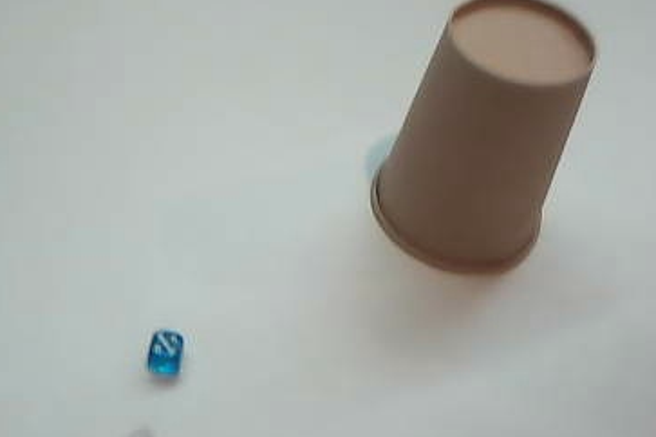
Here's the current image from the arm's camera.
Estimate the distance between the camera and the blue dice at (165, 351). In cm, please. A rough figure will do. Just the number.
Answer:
29
